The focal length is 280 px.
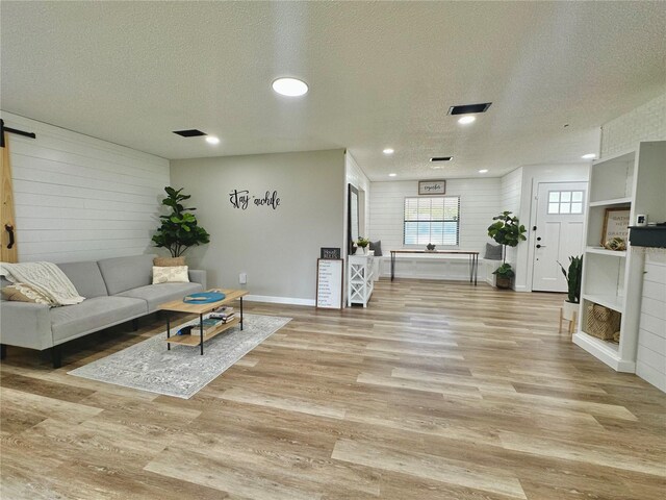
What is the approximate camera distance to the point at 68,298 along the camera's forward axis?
2.93m

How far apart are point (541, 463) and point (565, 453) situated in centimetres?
19

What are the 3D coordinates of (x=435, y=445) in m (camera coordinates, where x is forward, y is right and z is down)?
(1.64, 0.59, 1.13)

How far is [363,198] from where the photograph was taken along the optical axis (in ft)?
20.3

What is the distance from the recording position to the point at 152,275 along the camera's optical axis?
13.7ft

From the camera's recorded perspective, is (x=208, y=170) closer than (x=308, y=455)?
No

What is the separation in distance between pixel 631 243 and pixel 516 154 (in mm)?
2575

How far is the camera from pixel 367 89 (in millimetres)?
2418

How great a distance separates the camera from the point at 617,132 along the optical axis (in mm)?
3039

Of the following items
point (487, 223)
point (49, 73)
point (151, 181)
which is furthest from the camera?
point (487, 223)

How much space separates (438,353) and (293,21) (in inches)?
116

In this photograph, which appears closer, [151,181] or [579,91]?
[579,91]

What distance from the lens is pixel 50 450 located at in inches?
62.2

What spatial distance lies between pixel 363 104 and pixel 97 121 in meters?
3.06

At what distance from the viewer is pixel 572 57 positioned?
6.36 ft

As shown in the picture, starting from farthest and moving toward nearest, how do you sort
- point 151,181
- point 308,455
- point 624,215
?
point 151,181 → point 624,215 → point 308,455

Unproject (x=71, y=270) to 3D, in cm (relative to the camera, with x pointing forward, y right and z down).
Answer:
(324, -300, 23)

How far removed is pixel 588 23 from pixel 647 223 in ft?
6.13

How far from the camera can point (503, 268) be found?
232 inches

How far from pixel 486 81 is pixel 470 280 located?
537 cm

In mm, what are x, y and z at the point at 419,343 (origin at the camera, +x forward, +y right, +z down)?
(3109, 954, 1023)

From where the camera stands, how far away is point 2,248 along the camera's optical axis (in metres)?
2.97
